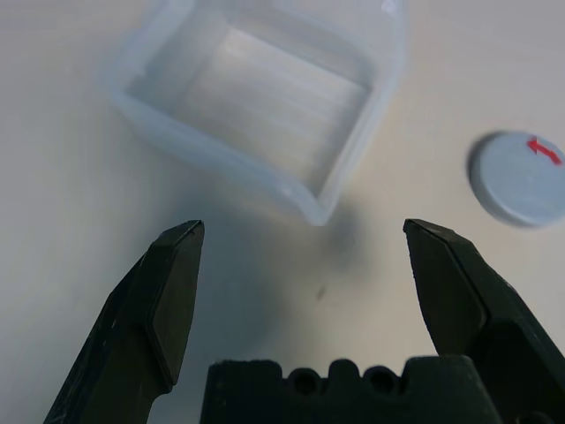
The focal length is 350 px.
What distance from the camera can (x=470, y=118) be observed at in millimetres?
207

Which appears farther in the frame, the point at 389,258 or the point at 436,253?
the point at 389,258

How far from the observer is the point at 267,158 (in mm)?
192

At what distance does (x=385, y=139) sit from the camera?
0.20m

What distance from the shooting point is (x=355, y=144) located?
194 millimetres

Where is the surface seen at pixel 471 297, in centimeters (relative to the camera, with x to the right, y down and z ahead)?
(4.5, 2.0, 8.0)

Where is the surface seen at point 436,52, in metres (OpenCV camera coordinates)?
(0.102, -0.101, 0.220)

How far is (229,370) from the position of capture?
0.06 metres

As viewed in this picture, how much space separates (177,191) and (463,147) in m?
0.16

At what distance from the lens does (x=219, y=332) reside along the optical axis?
0.16 metres

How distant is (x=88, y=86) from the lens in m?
0.20

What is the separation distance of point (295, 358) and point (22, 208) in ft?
0.52

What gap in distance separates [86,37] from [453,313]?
0.811 ft

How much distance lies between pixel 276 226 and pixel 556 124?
0.594ft

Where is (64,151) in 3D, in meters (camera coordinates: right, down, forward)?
(-0.117, -0.033, 0.191)

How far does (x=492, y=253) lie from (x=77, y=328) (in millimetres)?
209

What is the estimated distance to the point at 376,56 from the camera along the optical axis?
210mm

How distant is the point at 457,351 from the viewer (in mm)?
86

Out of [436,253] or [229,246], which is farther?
[229,246]

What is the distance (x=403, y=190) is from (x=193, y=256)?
12.5cm
